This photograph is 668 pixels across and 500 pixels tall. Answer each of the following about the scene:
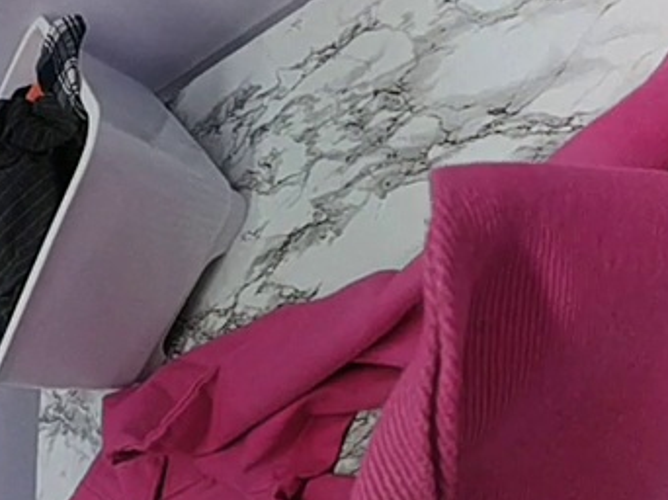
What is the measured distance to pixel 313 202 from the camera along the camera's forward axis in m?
0.525

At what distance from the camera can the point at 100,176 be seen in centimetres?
45.6

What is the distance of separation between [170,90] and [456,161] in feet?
1.408

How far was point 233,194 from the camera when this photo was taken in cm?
57.5

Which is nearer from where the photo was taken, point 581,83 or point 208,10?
point 581,83

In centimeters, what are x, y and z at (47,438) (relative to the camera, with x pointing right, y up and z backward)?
(-36.0, -23.5, -77.3)

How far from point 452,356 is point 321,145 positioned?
1.461ft

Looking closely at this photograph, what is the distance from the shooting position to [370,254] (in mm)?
469

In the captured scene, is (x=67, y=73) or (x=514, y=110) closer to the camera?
(x=514, y=110)

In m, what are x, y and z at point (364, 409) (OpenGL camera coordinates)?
(0.019, -0.102, -0.423)

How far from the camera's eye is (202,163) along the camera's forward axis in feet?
1.857

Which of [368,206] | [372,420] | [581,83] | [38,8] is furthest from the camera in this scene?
[38,8]

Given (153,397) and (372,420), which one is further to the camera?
(153,397)

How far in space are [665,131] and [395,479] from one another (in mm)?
259

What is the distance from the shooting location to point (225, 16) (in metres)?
0.662

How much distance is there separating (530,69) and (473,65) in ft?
0.150

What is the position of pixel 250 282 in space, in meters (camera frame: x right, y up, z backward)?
(-0.069, -0.027, -0.555)

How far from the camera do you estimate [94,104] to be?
46.0 centimetres

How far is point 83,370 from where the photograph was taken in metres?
0.552

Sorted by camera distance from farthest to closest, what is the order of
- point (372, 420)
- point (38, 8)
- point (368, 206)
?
point (38, 8)
point (368, 206)
point (372, 420)

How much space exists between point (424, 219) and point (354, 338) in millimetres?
105

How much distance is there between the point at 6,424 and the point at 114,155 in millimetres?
546

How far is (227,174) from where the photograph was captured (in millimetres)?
617
